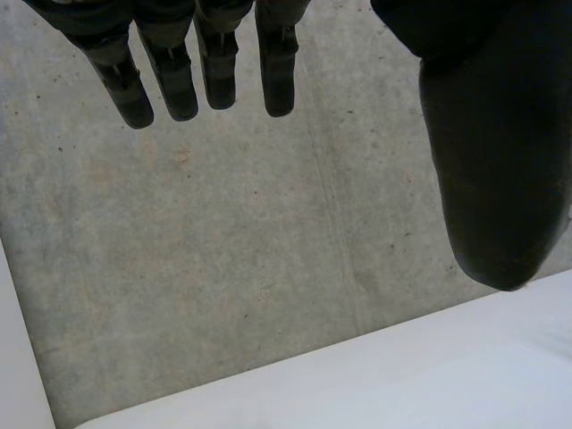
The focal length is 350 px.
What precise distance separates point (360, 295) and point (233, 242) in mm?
267

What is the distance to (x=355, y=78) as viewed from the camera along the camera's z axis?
67.4 centimetres

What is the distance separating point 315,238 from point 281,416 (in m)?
0.308

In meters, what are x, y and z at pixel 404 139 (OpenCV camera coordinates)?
(0.232, -0.154, 0.691)

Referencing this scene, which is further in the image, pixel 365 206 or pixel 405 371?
pixel 365 206

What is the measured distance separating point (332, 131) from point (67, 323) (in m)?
0.590

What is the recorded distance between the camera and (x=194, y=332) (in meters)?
0.640

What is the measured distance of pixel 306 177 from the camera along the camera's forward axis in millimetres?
664

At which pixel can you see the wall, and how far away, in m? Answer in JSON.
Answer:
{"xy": [277, 399], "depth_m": 0.533}

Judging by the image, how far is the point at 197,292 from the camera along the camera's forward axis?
0.639 m

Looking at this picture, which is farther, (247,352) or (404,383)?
(247,352)

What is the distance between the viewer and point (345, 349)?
0.641 m

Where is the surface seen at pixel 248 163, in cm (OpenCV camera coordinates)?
(-7.1, -10.0, 64.7)

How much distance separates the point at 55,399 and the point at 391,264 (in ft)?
2.145

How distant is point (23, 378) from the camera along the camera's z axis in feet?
1.808

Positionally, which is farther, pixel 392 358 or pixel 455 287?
pixel 455 287

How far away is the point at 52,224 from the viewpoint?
1.973 ft

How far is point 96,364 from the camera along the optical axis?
0.616 metres
